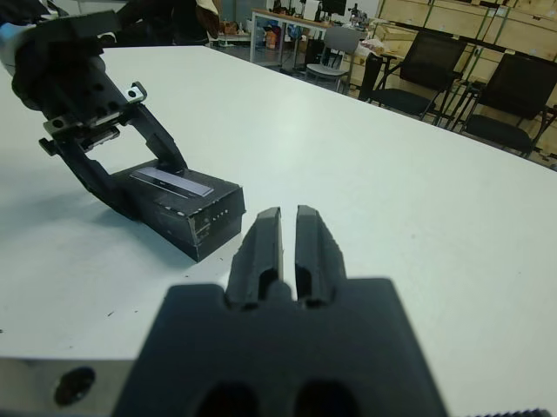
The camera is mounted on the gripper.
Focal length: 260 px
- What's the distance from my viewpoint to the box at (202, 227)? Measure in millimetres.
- 186mm or so.
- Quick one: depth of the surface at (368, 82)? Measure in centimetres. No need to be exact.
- 224cm from the camera.
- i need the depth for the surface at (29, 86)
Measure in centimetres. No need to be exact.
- Somewhere near 17cm.
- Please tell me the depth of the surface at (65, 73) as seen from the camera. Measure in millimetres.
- The surface at (65, 73) sits about 178mm away.
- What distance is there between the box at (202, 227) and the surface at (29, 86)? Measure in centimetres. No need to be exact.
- Close to 16cm.
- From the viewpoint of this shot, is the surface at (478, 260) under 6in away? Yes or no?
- No.
